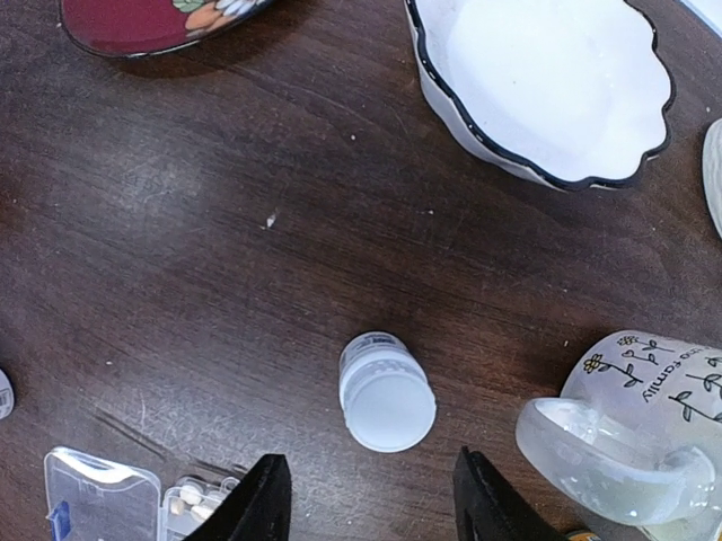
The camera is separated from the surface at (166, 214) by 0.163m.
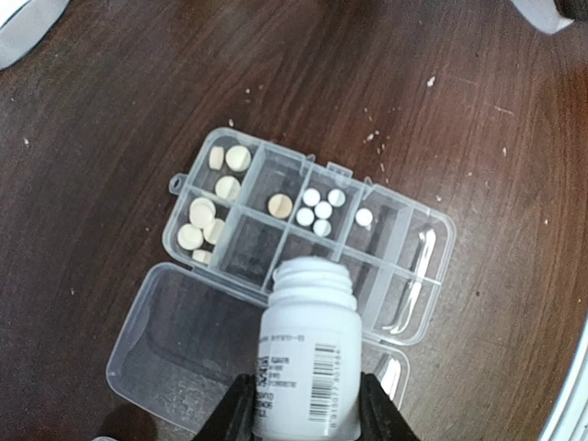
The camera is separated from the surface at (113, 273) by 0.143m.
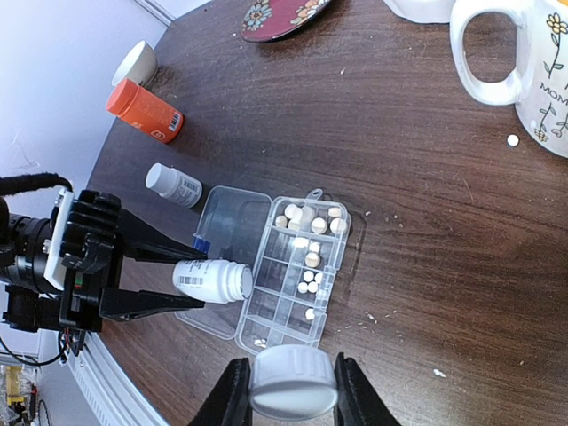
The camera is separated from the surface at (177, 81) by 0.480m.
